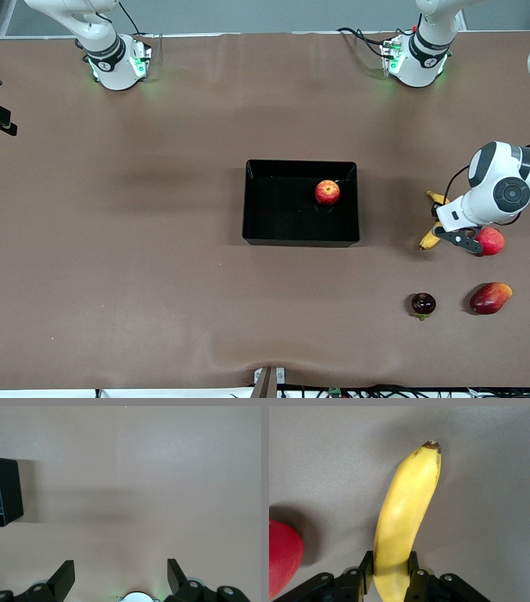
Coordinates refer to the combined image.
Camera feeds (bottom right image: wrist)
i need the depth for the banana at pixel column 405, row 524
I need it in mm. 126
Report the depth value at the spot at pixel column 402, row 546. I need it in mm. 132
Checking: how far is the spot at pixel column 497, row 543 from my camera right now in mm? 171
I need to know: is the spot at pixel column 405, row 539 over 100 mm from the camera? Yes.
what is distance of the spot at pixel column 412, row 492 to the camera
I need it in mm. 120
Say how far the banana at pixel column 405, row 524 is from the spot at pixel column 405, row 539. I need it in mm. 15
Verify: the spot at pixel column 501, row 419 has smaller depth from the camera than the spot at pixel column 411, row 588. No.
